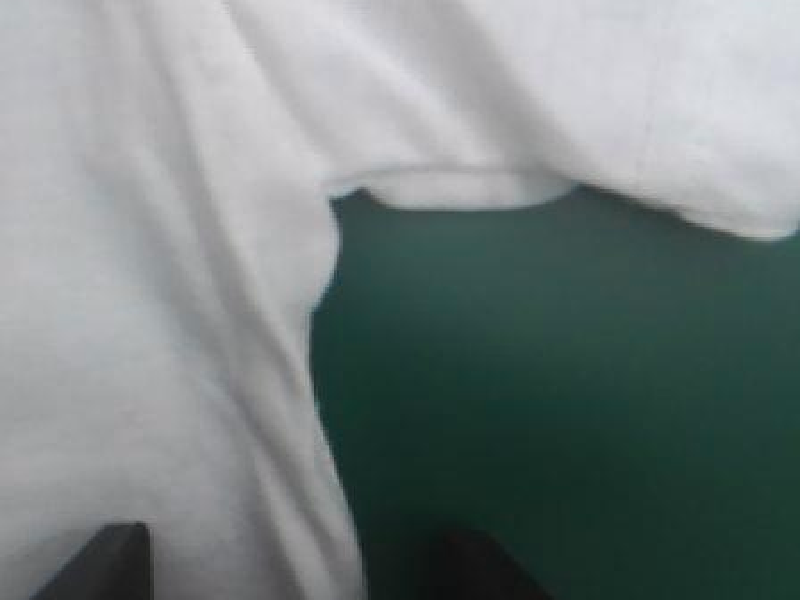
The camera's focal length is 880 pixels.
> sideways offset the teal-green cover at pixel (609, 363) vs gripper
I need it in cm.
4.4 cm to the right
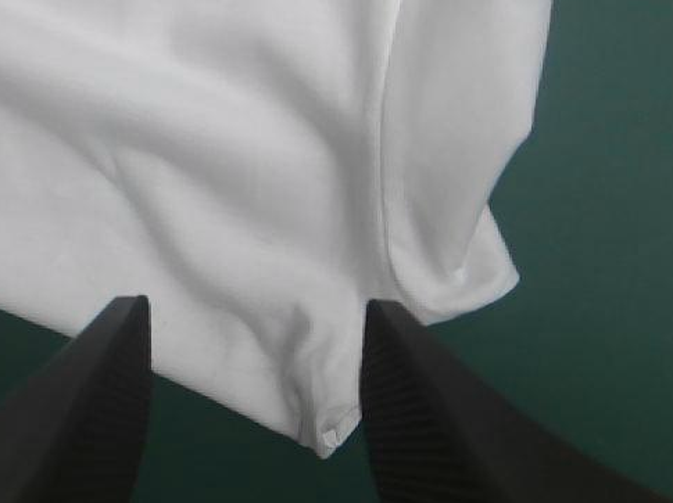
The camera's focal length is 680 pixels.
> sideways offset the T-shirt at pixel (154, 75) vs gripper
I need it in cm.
3.5 cm to the left
